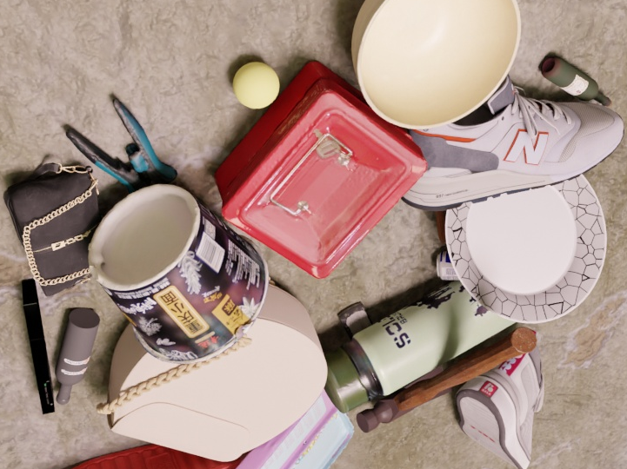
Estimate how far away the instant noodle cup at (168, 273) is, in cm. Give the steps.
Opposite edges: (124, 198), (234, 343)
True size ≈ 16.0 cm
Apparent size = √((234 − 124)² + (343 − 198)²) = 182 px
Focal length ≈ 800 px
Distance = focal length × true size / apparent size = 800 × 16.0 / 182 = 70.3 cm
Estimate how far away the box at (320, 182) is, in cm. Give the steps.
Opposite edges: (358, 90), (238, 229)
True size ≈ 16.9 cm
Apparent size = √((358 − 238)² + (229 − 90)²) = 184 px
Distance = focal length × true size / apparent size = 800 × 16.9 / 184 = 73.5 cm
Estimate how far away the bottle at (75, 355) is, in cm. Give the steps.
Opposite edges: (85, 307), (64, 404)
True size ≈ 9.8 cm
Apparent size = √((85 − 64)² + (404 − 307)²) = 99 px
Distance = focal length × true size / apparent size = 800 × 9.8 / 99 = 79.2 cm
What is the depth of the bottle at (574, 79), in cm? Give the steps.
Opposite edges: (541, 60), (610, 105)
True size ≈ 8.5 cm
Apparent size = √((610 − 541)² + (105 − 60)²) = 82 px
Distance = focal length × true size / apparent size = 800 × 8.5 / 82 = 82.9 cm
